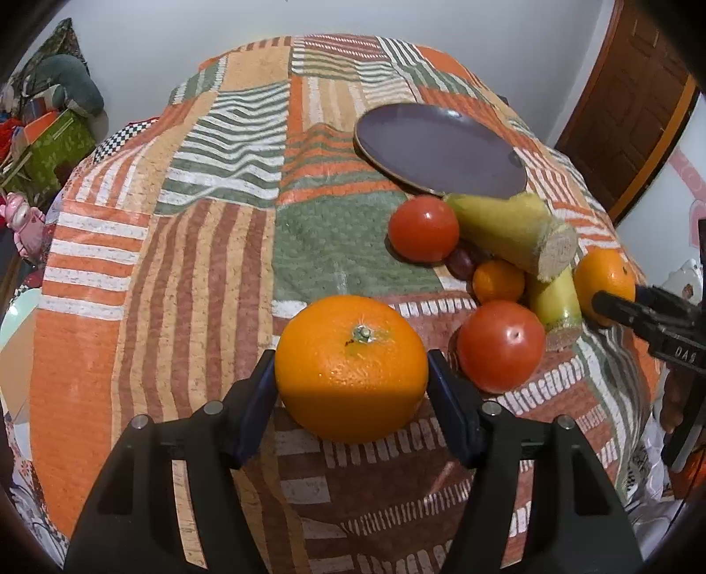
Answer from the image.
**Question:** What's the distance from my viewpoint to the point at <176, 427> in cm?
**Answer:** 6 cm.

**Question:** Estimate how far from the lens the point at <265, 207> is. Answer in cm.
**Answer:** 21 cm.

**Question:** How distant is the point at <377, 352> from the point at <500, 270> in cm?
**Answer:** 11 cm.

